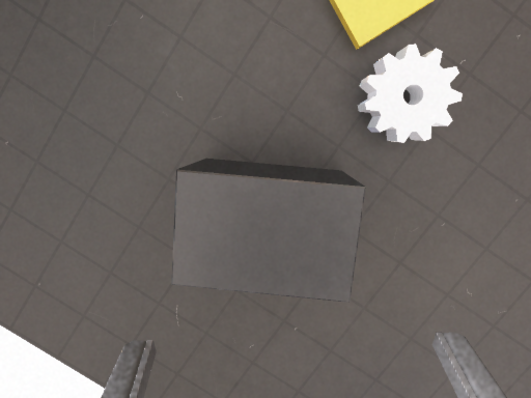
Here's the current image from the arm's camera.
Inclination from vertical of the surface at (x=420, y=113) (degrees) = 90°
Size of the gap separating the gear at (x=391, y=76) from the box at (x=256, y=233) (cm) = 3.0cm
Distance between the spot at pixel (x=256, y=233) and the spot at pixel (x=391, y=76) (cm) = 11.8cm
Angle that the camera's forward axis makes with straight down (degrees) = 11°
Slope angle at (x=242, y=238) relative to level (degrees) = 0°
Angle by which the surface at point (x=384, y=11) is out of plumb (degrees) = 90°
